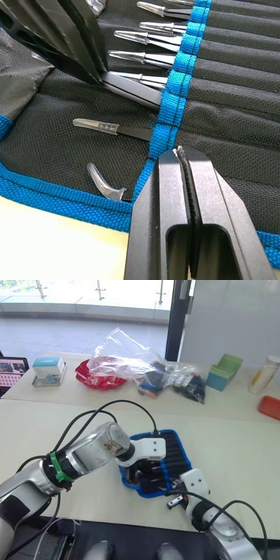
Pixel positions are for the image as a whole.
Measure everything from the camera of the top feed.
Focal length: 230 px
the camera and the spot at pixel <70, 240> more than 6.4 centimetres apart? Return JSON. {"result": true}
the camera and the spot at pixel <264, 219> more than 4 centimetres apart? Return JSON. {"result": true}
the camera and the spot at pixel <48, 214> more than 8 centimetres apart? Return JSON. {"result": true}
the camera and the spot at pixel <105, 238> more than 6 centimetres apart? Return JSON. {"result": true}
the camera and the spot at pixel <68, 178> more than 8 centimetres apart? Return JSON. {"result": true}
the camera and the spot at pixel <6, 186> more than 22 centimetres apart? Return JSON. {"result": false}
